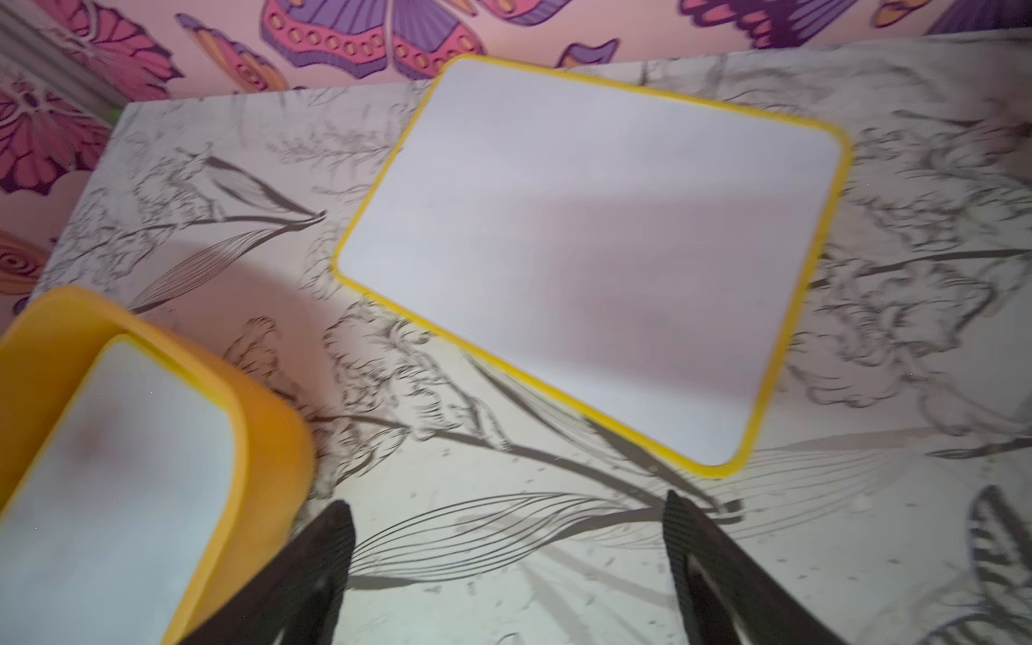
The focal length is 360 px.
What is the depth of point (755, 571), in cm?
6.8
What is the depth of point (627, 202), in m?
0.242
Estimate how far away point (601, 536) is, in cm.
19.2
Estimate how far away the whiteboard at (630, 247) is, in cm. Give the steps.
Actual span ≈ 29.7 cm
Edges: (394, 156), (789, 309)
Span in pixels = √((789 - 394)² + (309 - 156)²) = 424 px
Depth = focal length · actual span / span in pixels = 360 · 29.7 / 424 = 25.2 cm
